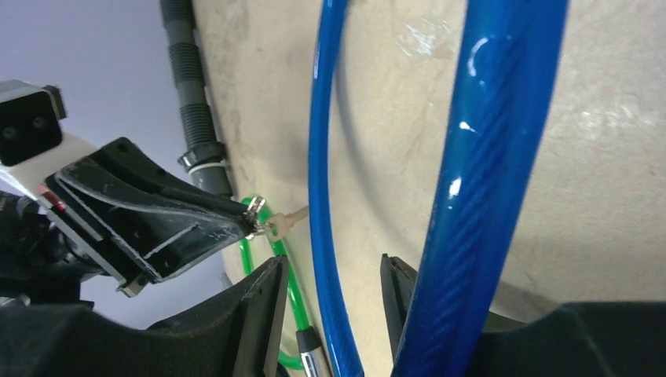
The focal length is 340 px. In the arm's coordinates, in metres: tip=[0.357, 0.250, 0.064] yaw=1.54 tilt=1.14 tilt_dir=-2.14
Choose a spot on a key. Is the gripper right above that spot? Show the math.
Key: pixel (278, 224)
Spot straight below the gripper: (420, 230)
Offset right in the picture ≈ -0.098 m
Offset up in the picture ≈ -0.026 m
Picture right, in the arm's axes = (cos(yaw), sin(yaw)) = (cos(1.54), sin(1.54)) = (0.031, 1.000)
Picture up, in the arm's axes = (-sin(yaw), cos(yaw)) = (-1.000, 0.031)
Move = offset right × picture right + offset up × picture up = -0.098 × (0.031, 1.000) + (-0.026) × (-1.000, 0.031) = (0.023, -0.099) m
Target = tip + move = (0.357, 0.250) + (0.023, -0.099) = (0.380, 0.151) m
Length of the move = √(0.023² + (-0.099)²) = 0.102 m
Lined up (within 0.02 m)? 0.102 ≥ 0.02, so no
